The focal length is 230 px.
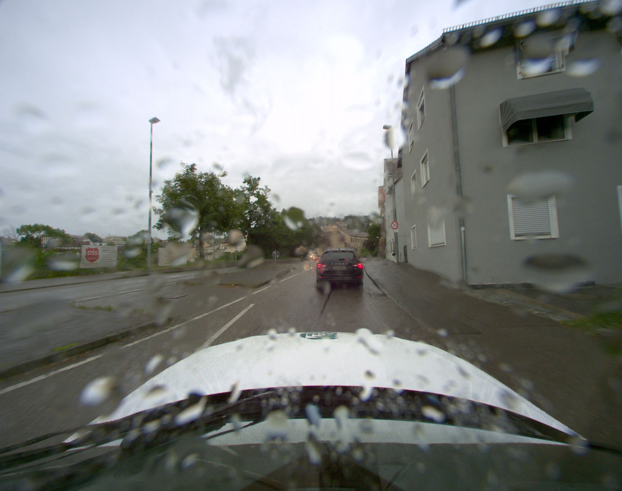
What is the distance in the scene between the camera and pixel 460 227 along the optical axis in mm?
7075

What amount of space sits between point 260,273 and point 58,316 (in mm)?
7962

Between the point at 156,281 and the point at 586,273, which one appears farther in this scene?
the point at 156,281

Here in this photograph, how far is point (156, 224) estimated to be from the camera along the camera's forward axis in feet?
58.0

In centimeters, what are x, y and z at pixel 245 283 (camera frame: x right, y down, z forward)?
(-267, 147, 893)

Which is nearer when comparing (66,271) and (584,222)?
(584,222)

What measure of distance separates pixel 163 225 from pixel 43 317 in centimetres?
1515

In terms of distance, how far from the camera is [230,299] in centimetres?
659

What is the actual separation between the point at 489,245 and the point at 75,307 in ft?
35.6

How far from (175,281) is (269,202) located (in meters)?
18.7

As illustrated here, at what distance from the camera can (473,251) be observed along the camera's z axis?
7004 millimetres

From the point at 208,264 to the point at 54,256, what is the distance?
8.59 m

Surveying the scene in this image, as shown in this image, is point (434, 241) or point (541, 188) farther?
point (434, 241)

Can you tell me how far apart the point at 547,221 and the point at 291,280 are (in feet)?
29.4

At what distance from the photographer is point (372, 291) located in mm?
7724

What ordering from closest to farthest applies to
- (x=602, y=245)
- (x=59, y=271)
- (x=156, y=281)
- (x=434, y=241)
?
(x=602, y=245) < (x=434, y=241) < (x=156, y=281) < (x=59, y=271)

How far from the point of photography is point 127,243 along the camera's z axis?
68.7m

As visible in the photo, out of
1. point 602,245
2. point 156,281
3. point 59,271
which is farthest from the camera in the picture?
point 59,271

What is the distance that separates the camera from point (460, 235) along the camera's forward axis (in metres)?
7.06

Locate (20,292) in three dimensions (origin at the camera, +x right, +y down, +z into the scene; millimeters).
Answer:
(-9992, 1629, 7894)

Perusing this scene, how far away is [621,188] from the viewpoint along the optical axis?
6.33m

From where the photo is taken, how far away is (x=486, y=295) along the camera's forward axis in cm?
612

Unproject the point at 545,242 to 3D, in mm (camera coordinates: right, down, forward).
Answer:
(6539, -49, 6607)
